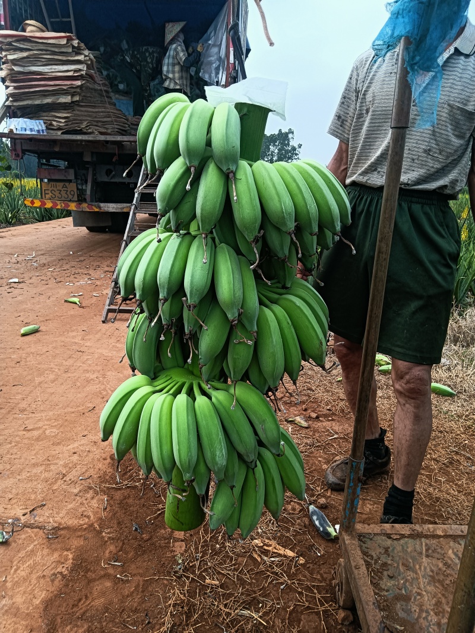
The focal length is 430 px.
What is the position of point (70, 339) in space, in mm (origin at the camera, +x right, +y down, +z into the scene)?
(-1623, 219, 4184)

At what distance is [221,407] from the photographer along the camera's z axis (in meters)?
1.26

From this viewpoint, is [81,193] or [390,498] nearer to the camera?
[390,498]

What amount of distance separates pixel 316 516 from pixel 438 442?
1.23 meters

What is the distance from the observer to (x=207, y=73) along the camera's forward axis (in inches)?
279

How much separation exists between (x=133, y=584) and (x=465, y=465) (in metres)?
2.08

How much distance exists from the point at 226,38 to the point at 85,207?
3.39 meters

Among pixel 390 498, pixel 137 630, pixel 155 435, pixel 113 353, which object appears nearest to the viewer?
pixel 155 435

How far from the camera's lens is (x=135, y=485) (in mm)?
2344

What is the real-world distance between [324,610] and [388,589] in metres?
0.38

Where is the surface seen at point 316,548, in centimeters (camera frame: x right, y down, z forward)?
(37, 107, 199)

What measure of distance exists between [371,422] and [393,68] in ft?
5.73

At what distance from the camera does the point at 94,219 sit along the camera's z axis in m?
7.49

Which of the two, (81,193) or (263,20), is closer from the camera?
(263,20)

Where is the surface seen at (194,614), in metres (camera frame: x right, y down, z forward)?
(-0.17, 1.15, 1.67)

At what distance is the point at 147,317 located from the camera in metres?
1.32

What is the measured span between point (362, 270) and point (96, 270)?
17.7 feet

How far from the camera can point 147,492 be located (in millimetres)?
2297

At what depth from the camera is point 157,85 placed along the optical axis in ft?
25.0

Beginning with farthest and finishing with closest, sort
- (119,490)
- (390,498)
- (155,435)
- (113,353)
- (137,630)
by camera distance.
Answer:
(113,353) > (119,490) > (390,498) > (137,630) > (155,435)

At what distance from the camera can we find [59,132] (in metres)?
6.50

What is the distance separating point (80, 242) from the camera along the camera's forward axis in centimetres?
866
